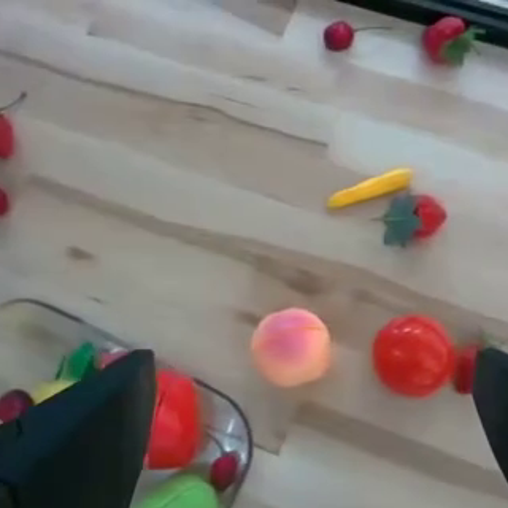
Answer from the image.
Q: Assuming the strawberry near x=423, y=211 stays put, should the red ball be carried down or up in the picture to reach it?
A: Up.
Q: To line the gripper up with the red ball along the image's horizontal axis, should it move left or right?
A: Right.
Q: As pictured, is the strawberry near x=423, y=211 to the right or the left of the gripper fingers?
A: Right.
